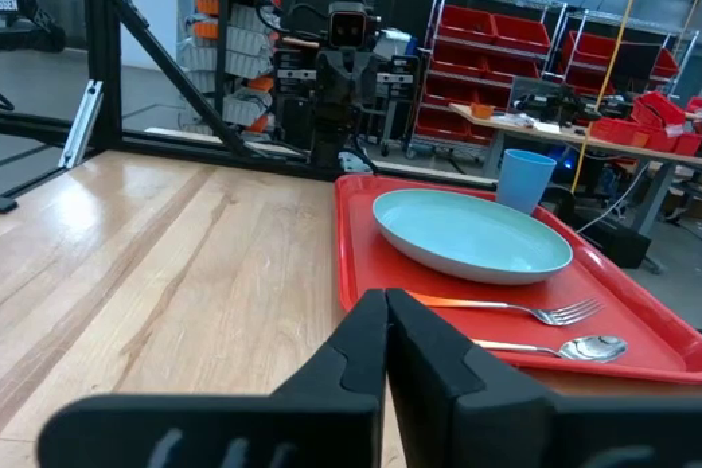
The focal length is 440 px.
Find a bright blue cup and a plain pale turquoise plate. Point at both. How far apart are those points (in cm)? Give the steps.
Bright blue cup: at (527, 167), depth ≈ 63.8 cm
Plain pale turquoise plate: at (467, 236), depth ≈ 58.5 cm
Gap across the image ≈ 14.5 cm
Depth gap = 63.8 - 58.5 = 5.3 cm
Straight-line distance = sqrt(gap across the image^2 + depth gap^2) = sqrt(14.5^2 + 5.3^2) = 15.4 cm
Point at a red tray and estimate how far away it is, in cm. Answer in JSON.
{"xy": [670, 355], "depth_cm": 40.5}
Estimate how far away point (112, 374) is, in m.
0.283
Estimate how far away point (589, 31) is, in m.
4.115
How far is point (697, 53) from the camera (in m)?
4.456
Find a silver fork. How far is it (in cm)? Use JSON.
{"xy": [569, 315], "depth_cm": 43.8}
